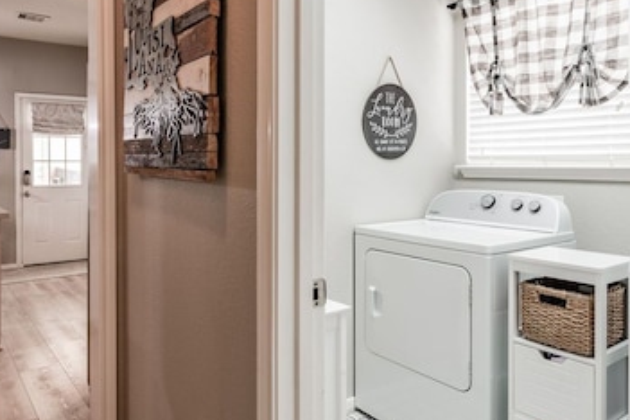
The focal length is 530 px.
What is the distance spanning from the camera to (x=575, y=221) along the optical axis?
263 centimetres

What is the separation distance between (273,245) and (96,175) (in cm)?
108

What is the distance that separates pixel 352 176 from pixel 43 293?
12.1ft

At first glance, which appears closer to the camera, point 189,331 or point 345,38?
point 189,331

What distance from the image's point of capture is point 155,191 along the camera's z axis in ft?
5.33

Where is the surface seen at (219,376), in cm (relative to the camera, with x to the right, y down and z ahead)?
(-23, 39, 131)

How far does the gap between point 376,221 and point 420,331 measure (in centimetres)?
64

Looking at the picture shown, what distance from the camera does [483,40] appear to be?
2.89 metres

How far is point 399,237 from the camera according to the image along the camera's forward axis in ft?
7.95

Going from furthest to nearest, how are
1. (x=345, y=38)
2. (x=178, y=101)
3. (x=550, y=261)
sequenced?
(x=345, y=38)
(x=550, y=261)
(x=178, y=101)

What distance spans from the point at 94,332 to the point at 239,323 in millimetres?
996

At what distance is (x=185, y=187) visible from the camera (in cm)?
142

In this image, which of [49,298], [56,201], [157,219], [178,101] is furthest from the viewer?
[56,201]

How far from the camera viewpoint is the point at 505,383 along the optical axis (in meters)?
2.22

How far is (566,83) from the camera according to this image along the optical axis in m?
2.57

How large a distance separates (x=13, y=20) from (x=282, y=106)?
16.6 ft

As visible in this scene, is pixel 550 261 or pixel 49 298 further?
pixel 49 298

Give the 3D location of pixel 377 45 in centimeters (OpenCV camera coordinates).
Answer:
(33, -88, 273)

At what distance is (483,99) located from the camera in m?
2.92

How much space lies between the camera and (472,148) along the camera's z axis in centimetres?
307

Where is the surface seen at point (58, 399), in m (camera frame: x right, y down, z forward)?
(-1.36, 0.98, 2.83)

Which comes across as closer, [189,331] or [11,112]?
[189,331]

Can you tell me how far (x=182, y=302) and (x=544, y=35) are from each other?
7.19 ft
